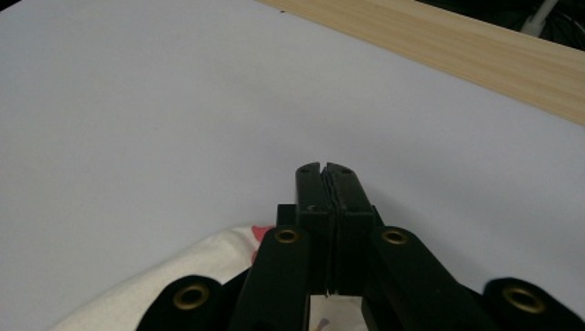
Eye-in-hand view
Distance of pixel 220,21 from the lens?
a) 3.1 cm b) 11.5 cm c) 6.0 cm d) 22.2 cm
d)

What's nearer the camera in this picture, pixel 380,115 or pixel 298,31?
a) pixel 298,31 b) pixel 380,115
b)

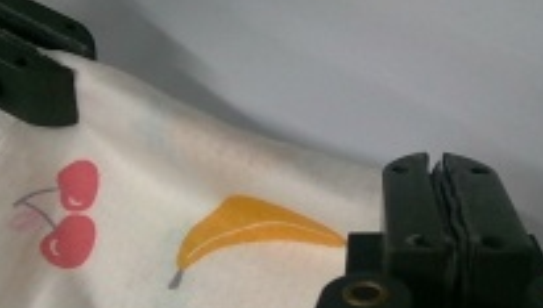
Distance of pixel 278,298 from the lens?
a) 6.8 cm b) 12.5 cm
b)

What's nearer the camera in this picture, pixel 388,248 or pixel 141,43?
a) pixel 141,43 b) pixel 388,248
b)

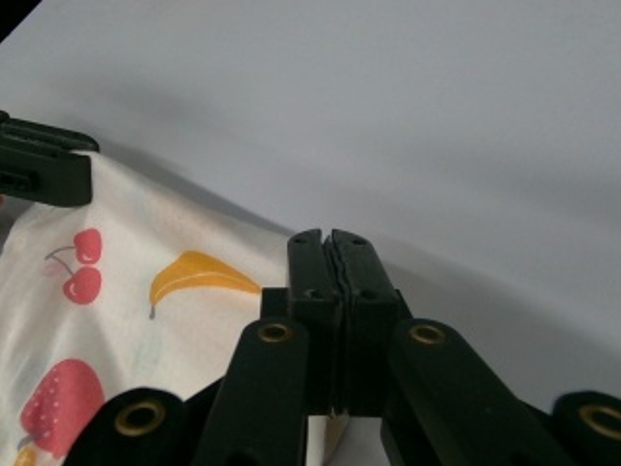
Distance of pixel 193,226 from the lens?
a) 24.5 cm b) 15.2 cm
b)

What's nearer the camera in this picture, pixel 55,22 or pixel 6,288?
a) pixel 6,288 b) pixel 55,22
a)

